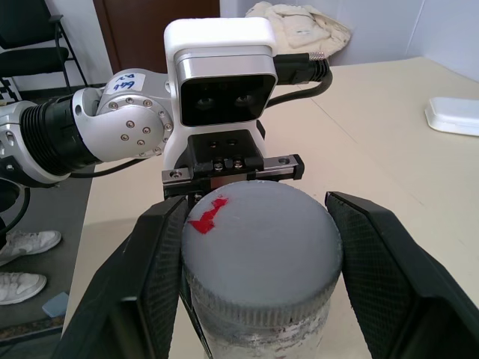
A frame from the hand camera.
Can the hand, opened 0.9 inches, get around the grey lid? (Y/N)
N
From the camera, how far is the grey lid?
Approximately 3.3 inches
